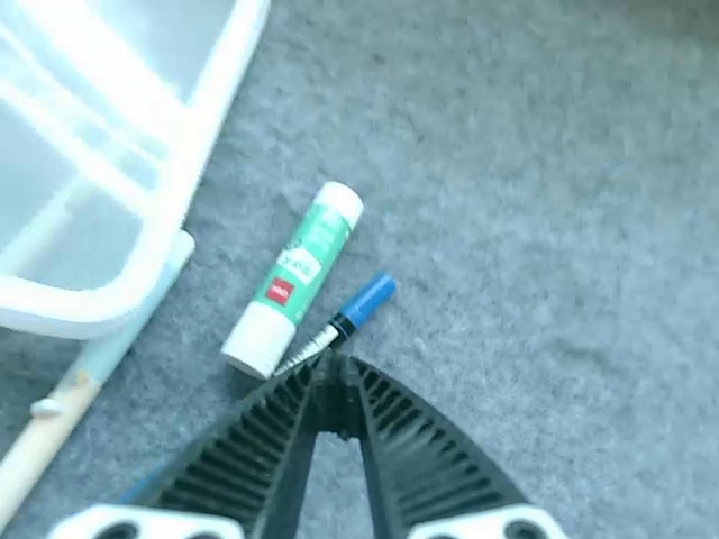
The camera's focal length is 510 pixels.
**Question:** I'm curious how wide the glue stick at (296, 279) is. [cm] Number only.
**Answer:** 2

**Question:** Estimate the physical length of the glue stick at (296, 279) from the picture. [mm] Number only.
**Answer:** 82

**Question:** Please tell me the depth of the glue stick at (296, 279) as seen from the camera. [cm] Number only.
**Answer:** 18

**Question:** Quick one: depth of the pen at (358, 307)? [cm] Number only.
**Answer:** 19

